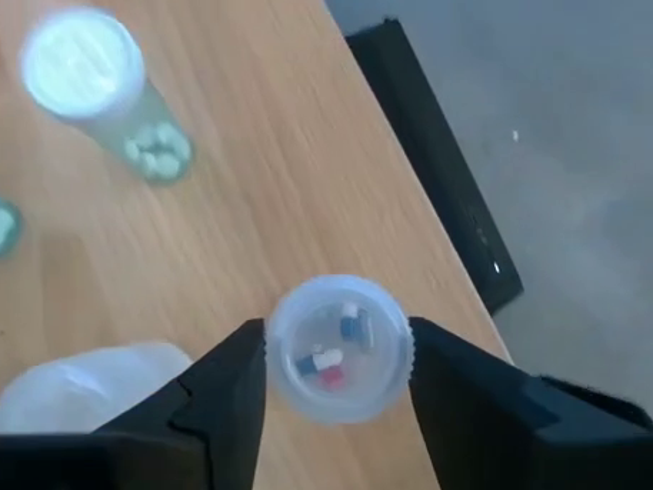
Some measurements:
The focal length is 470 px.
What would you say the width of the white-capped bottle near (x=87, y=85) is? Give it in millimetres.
about 23 millimetres

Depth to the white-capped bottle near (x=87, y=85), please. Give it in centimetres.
about 10.3 centimetres

